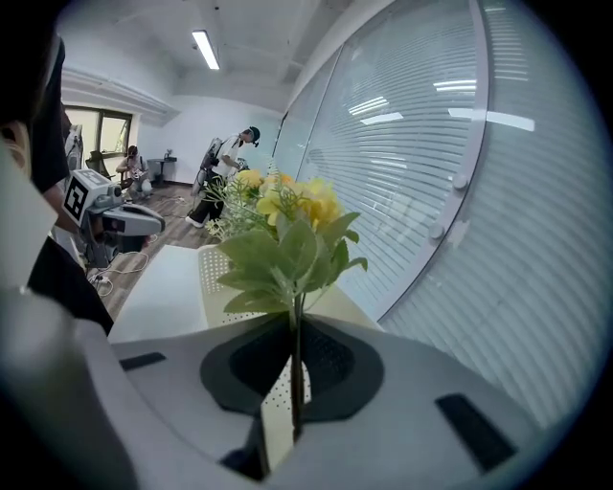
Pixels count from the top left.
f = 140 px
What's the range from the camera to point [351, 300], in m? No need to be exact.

0.26 m

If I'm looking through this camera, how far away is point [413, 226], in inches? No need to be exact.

11 in

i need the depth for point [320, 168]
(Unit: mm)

755 mm

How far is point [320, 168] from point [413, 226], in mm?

628 mm

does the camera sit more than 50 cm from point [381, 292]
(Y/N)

N

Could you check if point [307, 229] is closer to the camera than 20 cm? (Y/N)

Y

